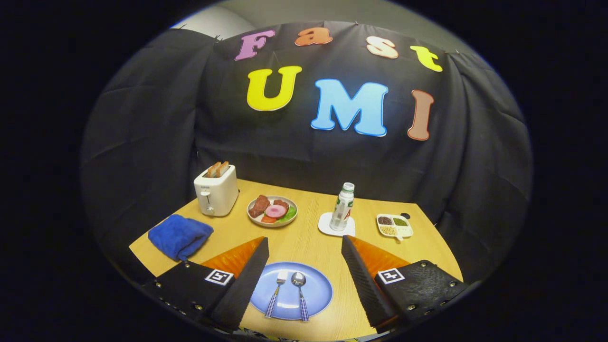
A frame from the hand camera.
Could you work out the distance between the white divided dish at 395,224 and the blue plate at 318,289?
Roughly 17.7 inches in a straight line.
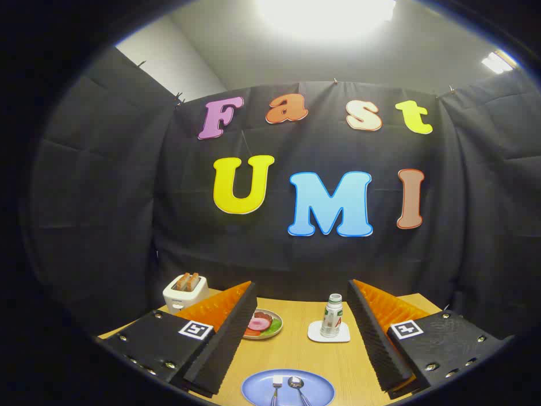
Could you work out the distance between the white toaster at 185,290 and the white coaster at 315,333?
Roughly 18.4 inches in a straight line.
